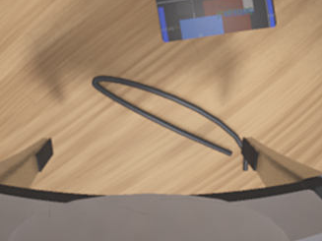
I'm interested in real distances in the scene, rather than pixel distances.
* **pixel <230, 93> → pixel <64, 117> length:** 12.2 cm
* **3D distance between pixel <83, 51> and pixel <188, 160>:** 11.0 cm
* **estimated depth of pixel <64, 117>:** 18.0 cm
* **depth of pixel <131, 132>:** 18.6 cm
